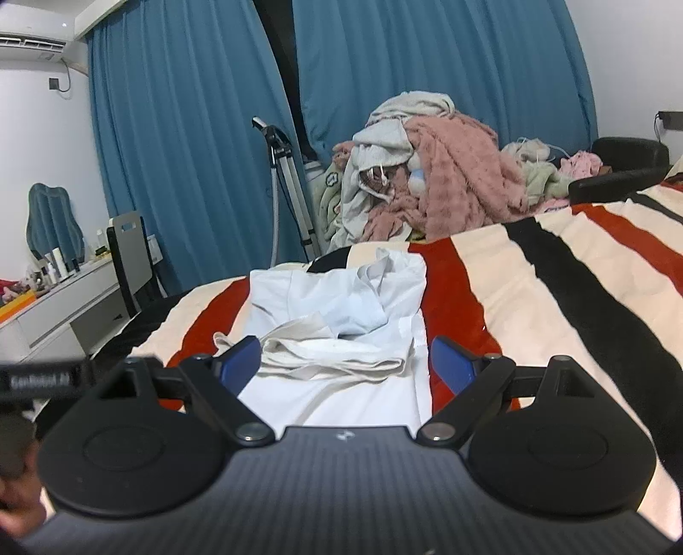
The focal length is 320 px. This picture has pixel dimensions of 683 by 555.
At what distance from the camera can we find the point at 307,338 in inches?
13.67

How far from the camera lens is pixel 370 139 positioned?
1.157 meters

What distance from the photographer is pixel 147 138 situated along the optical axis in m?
1.482

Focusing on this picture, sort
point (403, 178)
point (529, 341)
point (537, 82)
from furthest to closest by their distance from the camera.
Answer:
point (537, 82)
point (403, 178)
point (529, 341)

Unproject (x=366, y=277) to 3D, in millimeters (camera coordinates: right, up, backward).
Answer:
(27, -17, -441)

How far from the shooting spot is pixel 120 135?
4.808ft

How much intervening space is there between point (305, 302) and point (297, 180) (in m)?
1.042

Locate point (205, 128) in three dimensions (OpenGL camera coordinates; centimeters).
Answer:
(-76.1, 74.0, -148.0)

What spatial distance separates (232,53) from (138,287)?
130.5 centimetres

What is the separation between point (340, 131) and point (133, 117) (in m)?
1.272

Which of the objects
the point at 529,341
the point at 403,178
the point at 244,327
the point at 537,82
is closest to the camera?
the point at 529,341

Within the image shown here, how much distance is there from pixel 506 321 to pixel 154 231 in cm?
190.2

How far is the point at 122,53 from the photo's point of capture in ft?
4.202

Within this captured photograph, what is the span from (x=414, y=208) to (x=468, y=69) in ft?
3.053

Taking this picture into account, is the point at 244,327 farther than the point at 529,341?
Yes

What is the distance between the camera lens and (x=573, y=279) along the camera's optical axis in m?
0.388

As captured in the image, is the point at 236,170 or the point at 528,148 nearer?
the point at 528,148

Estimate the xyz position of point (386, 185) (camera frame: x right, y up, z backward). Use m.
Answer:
(0.148, 0.297, -1.152)

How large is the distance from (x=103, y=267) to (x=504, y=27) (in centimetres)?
245.1

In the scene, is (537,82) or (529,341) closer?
(529,341)

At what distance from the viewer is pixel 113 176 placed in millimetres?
1538

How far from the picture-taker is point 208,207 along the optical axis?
1614 millimetres

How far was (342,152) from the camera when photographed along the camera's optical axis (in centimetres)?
130.0
